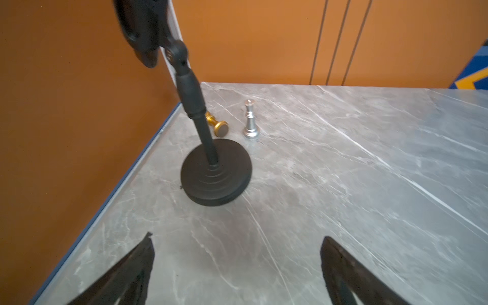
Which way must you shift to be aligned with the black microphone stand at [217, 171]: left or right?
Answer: left
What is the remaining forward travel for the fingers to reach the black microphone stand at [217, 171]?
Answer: approximately 15.0 cm
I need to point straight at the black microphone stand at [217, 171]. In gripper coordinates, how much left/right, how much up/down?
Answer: left by 3.2 cm, down by 5.3 cm
